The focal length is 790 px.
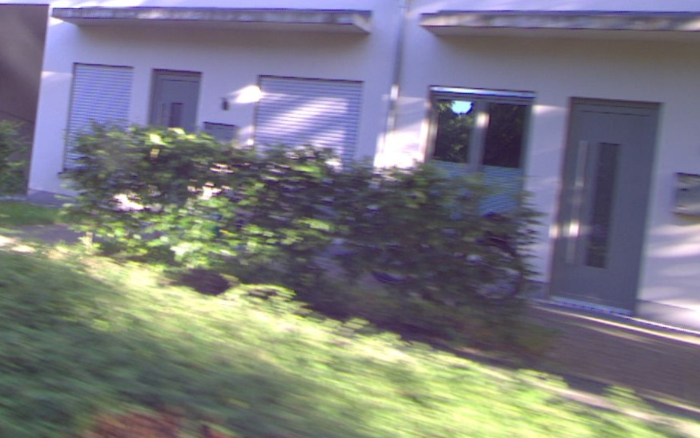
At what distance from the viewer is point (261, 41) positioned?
12.0m

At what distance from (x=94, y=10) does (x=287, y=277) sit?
6.94 metres

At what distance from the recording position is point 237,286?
8.29m

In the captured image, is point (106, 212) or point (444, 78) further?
point (444, 78)

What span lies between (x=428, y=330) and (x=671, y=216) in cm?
424

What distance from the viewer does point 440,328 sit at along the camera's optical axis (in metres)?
7.43

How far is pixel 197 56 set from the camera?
12452mm

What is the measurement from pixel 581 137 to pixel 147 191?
18.1 ft

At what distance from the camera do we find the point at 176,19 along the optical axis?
11.8m

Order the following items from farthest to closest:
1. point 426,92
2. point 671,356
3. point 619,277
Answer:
point 426,92 > point 619,277 > point 671,356

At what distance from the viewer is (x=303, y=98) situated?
38.8ft

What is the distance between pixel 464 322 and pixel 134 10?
7.96 metres

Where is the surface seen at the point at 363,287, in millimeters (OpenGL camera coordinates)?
(120, -736, -9116)

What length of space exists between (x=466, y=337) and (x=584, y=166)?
381cm

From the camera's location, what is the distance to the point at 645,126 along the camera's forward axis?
10260 millimetres

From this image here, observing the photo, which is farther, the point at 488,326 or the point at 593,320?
the point at 593,320

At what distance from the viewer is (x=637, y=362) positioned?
302 inches

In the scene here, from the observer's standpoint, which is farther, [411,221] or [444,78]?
[444,78]

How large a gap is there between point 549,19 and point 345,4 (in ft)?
9.86

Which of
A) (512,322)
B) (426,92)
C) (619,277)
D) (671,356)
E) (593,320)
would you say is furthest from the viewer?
(426,92)

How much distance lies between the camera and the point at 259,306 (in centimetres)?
771

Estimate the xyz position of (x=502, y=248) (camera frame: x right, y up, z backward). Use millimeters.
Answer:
(1578, -287, -8927)

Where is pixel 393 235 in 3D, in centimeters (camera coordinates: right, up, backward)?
(37, -14, -745)
